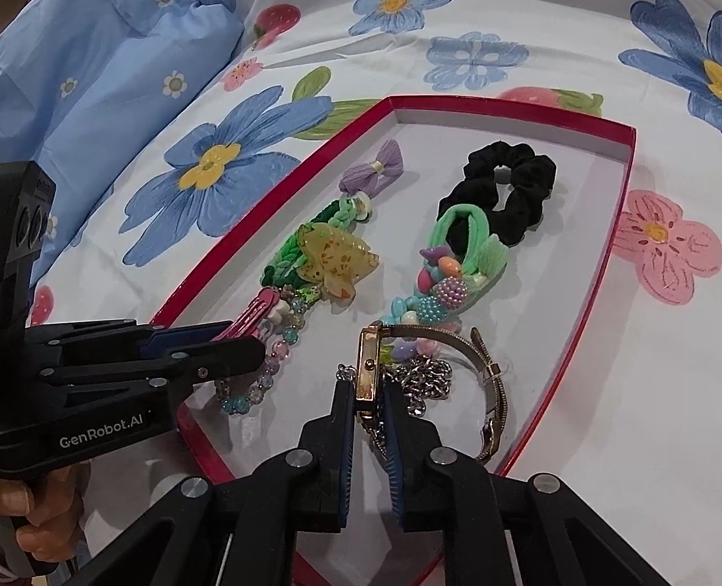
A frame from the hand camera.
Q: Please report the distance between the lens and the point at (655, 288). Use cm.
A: 12.1
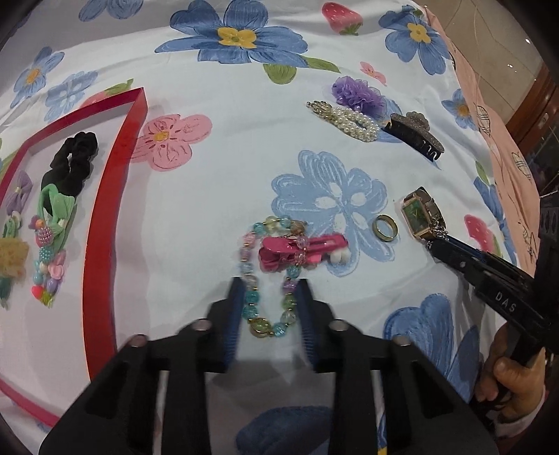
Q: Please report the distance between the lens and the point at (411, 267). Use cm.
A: 14.9
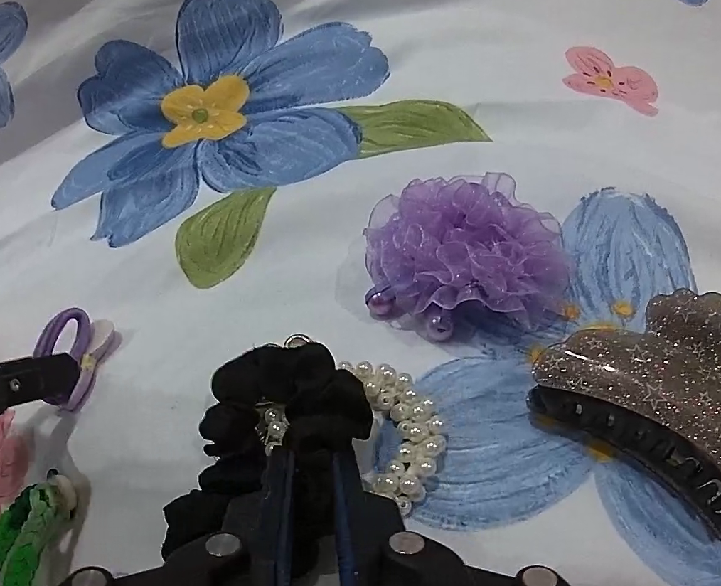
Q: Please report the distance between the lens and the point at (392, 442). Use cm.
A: 13.4
